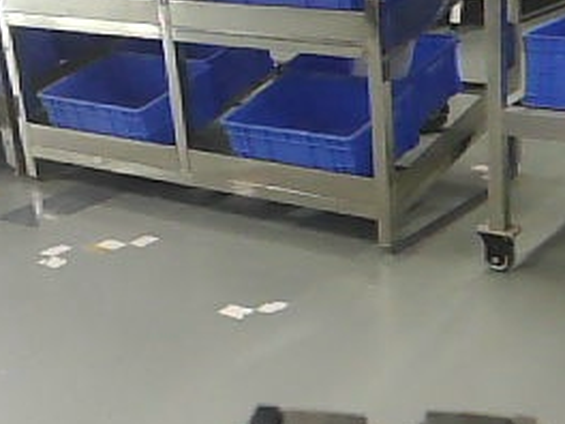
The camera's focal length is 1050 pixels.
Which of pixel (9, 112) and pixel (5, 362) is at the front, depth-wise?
Pretty sure it's pixel (5, 362).
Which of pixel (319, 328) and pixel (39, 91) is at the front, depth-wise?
Pretty sure it's pixel (319, 328).
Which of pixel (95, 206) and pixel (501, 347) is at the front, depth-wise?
Pretty sure it's pixel (501, 347).
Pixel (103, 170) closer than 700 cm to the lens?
yes
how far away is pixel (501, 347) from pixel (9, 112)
About 173 cm.
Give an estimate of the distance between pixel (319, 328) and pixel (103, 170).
It comes to 129 cm.
